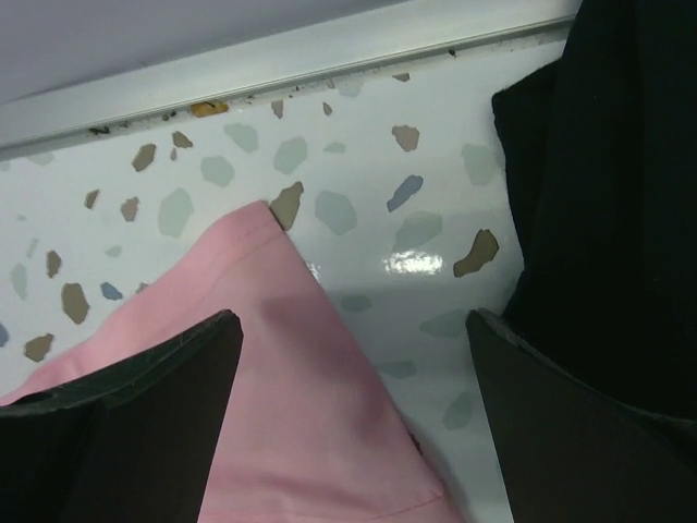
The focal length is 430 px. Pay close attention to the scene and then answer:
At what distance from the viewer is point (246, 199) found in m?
0.170

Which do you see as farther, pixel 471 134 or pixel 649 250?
pixel 471 134

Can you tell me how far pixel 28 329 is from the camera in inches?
7.85

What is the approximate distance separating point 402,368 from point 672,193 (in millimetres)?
100

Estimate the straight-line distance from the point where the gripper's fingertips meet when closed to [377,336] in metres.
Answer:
0.017

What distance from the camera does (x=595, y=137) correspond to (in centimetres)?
11.4

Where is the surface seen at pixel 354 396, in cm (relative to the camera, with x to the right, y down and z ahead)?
(-0.1, 4.9, 16.4)

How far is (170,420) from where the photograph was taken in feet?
0.315

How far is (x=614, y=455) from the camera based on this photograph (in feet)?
0.220

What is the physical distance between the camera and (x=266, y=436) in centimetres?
17.4

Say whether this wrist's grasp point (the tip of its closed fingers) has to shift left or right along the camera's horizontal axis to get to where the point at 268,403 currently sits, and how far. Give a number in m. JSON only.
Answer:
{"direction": "left", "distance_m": 0.035}

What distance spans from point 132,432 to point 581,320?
0.114m

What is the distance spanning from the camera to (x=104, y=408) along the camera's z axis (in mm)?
71

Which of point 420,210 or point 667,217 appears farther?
point 420,210

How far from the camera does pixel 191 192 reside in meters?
0.176

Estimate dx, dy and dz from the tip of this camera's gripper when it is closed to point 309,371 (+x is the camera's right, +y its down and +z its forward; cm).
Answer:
(-1.7, 2.2, 1.9)

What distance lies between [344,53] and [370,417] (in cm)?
14.2

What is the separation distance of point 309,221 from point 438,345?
0.067 metres

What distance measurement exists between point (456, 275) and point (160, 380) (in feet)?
0.335

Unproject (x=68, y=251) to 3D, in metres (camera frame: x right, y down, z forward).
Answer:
(-0.131, -0.008, 0.192)

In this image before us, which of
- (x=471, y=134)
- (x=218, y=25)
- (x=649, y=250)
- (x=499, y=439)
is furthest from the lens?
(x=218, y=25)

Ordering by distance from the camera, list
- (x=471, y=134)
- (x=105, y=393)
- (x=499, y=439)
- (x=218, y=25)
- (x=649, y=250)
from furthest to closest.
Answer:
(x=218, y=25)
(x=471, y=134)
(x=499, y=439)
(x=649, y=250)
(x=105, y=393)

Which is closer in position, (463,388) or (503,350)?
(503,350)

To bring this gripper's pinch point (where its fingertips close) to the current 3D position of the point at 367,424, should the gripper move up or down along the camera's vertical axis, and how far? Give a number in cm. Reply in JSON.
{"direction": "down", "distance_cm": 4.2}

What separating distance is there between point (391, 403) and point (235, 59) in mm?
157

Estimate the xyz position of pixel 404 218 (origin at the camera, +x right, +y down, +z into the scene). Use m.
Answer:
(0.017, -0.018, 0.157)

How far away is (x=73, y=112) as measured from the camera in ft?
0.663
